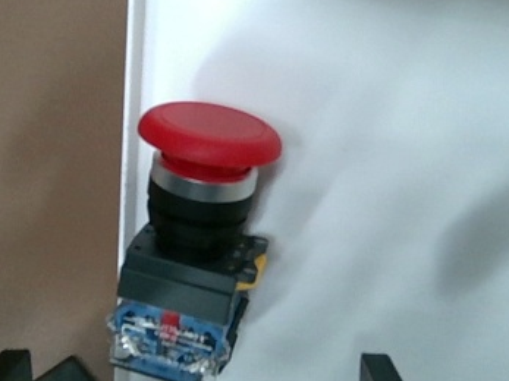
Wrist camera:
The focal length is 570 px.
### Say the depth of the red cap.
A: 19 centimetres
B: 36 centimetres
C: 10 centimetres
A

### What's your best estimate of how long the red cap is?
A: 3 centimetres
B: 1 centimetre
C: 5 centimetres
C

